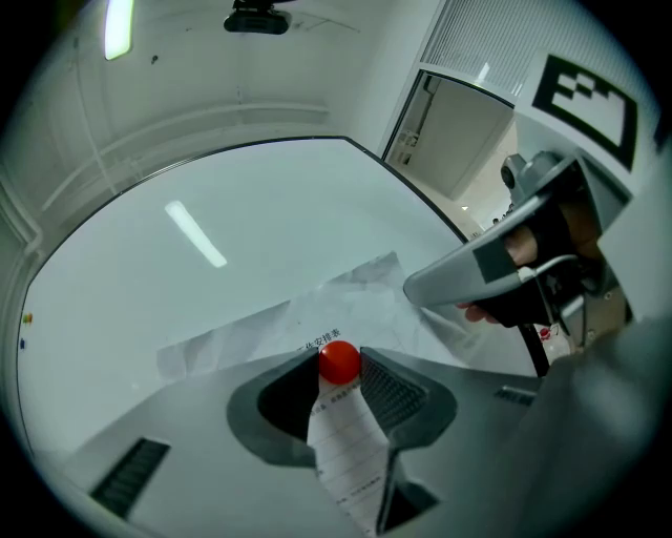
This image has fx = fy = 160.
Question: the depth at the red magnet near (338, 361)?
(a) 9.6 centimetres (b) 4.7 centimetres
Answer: (a) 9.6 centimetres

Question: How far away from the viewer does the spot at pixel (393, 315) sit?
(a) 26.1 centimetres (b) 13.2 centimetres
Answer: (b) 13.2 centimetres

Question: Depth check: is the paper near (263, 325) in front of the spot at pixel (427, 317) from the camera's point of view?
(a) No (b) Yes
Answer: (b) Yes

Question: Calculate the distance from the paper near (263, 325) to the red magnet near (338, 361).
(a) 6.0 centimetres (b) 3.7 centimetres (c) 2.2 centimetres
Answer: (a) 6.0 centimetres

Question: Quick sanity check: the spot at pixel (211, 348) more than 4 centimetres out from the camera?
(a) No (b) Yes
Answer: (b) Yes

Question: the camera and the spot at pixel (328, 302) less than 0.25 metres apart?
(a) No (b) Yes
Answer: (b) Yes

